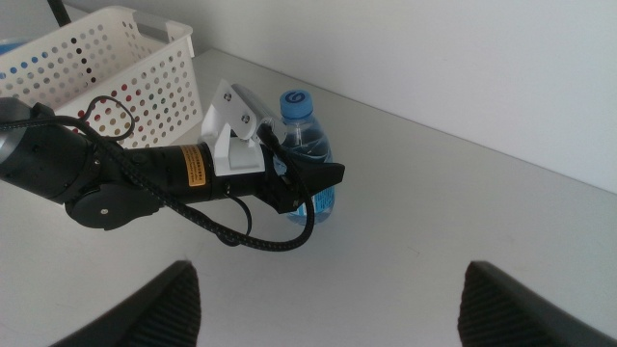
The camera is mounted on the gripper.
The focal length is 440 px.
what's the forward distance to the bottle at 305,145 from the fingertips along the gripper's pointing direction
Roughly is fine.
31 cm.
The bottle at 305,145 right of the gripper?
No.
